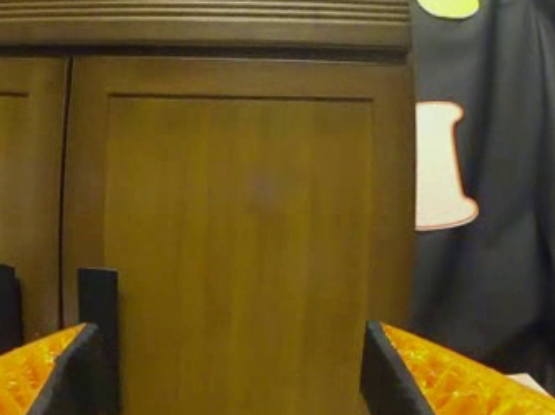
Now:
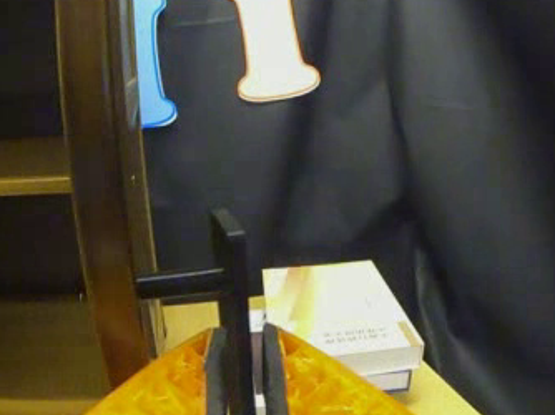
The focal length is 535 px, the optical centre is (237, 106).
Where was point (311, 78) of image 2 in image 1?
[470, 210]
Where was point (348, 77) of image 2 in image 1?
[498, 208]
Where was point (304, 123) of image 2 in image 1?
[455, 251]
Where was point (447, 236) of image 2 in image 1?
out of view
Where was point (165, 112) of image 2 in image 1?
hidden
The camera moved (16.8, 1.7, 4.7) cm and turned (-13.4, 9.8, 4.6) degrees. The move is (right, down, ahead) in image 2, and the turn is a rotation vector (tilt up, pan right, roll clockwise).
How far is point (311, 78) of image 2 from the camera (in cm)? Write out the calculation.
Match in image 1: (470, 210)
Lens distortion: too large to triangulate
Estimated depth: about 121.0 cm
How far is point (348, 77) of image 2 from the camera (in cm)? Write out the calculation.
Match in image 1: (498, 208)
Lens distortion: too large to triangulate
Estimated depth: about 122.0 cm
